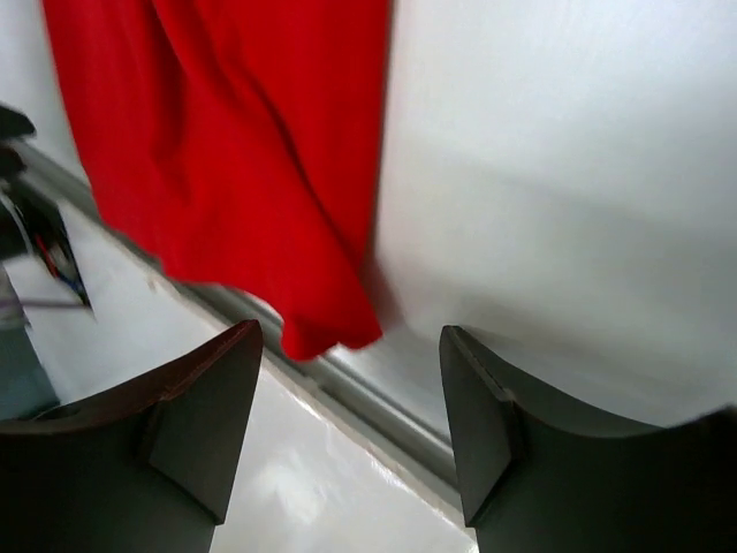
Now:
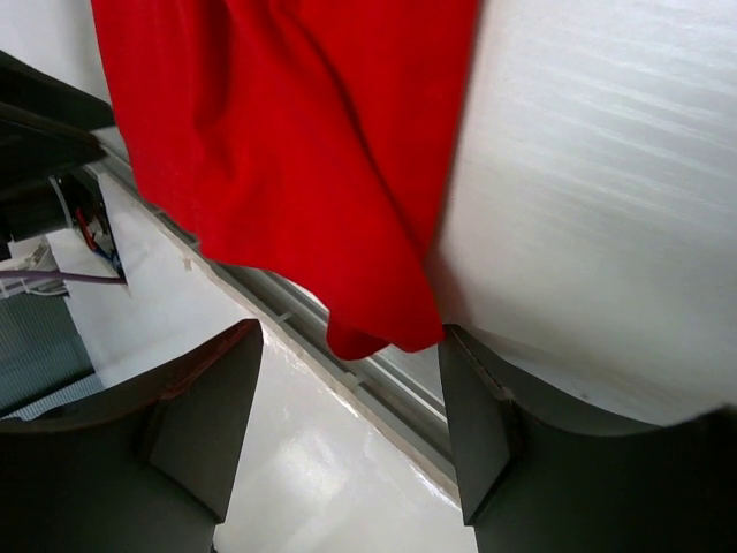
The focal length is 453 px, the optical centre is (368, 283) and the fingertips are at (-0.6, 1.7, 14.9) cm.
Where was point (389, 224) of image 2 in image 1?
[330, 238]
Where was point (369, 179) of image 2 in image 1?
[310, 201]
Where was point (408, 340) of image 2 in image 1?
[351, 340]
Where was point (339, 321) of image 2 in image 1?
[292, 327]
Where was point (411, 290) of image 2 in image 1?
[353, 296]
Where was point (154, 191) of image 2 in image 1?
[117, 218]
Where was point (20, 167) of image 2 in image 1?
out of view
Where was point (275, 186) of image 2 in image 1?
[230, 209]
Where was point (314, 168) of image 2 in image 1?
[264, 194]
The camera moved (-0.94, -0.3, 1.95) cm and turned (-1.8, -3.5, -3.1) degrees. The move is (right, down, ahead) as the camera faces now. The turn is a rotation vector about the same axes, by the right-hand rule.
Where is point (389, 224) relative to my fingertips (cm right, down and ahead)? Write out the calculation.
Match in image 1: (330, 238)
Lens distortion: small
Without the rotation = (330, 238) rotated by (1.8, 3.5, 3.1) degrees = (361, 222)
Disparity in x = 361 - 389 = -28 px
Pixels from centre = 361 - 368 = -7 px
Depth = (focal length · move right - pixels from centre · move ahead) / disparity = (453 · (-0.94) - (-7) · 1.95) / (-28) = (-425.82 - (-13.65)) / (-28) = -412.17 / (-28) = 14.7 cm
Right of the camera = (x - centre x) · depth / focal length = (389 - 368) · 14.7 / 453 = 0.7 cm
Down from the camera = (y - centre y) · depth / focal length = (224 - 283) · 14.7 / 453 = -1.9 cm
Offset = (right, down, depth) - fingertips = (0.7, -1.9, 14.7) - (-0.6, 1.7, 14.9) = (1.3, -3.6, -0.2) cm
Between the fingers? no
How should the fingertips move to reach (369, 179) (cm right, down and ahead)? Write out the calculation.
Match in image 1: (310, 201)
Lens distortion: small
Without the rotation = (310, 201) rotated by (1.8, 3.5, 3.1) degrees = (343, 184)
Disparity in x = 343 - 369 = -26 px
Pixels from centre = 343 - 368 = -25 px
Depth = (focal length · move right - pixels from centre · move ahead) / disparity = (453 · (-0.94) - (-25) · 1.95) / (-26) = (-425.82 - (-48.75)) / (-26) = -377.07 / (-26) = 14.5 cm
Right of the camera = (x - centre x) · depth / focal length = (369 - 368) · 14.5 / 453 = 0.0 cm
Down from the camera = (y - centre y) · depth / focal length = (179 - 283) · 14.5 / 453 = -3.3 cm
Offset = (right, down, depth) - fingertips = (0.0, -3.3, 14.5) - (-0.6, 1.7, 14.9) = (0.6, -5.0, -0.4) cm
Between the fingers? no
